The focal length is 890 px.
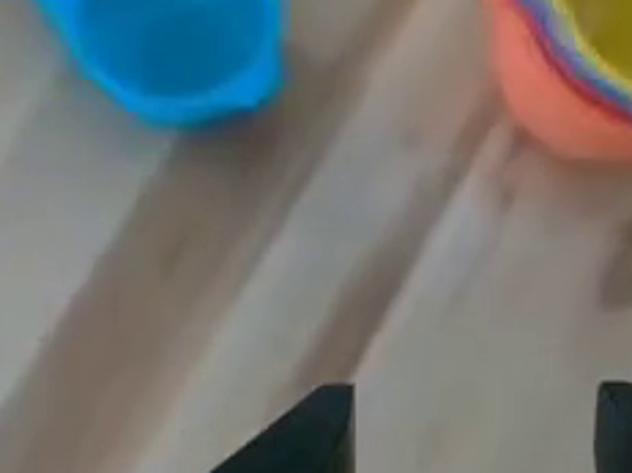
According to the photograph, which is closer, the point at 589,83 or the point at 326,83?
the point at 589,83

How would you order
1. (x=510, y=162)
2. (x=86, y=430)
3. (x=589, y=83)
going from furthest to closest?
(x=510, y=162)
(x=86, y=430)
(x=589, y=83)

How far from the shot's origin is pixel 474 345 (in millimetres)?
287

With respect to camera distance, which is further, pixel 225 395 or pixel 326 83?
pixel 326 83

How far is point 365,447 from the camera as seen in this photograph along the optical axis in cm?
27.9

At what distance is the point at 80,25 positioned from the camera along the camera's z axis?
0.271m

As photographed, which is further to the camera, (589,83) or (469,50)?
(469,50)

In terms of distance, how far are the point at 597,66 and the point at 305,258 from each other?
109 millimetres

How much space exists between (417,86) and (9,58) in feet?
0.435

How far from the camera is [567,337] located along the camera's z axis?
0.947 ft

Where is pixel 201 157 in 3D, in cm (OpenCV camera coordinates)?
(-3.6, -2.5, 29.5)

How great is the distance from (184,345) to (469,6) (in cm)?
15.1

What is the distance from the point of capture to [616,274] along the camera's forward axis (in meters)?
0.294

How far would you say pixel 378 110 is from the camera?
301mm

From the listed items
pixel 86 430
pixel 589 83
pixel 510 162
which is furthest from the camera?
pixel 510 162

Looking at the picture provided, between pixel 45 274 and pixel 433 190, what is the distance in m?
0.127

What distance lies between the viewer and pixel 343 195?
295 mm

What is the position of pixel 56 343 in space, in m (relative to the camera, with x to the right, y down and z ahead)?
(-0.079, 0.033, 0.281)

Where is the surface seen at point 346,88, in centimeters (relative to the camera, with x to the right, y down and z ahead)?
(1.1, -5.0, 30.2)

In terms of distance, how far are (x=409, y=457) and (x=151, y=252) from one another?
0.104 meters

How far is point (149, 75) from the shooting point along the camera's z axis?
28.8 centimetres

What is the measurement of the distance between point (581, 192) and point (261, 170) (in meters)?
0.109

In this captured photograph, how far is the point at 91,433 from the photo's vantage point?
0.276 m
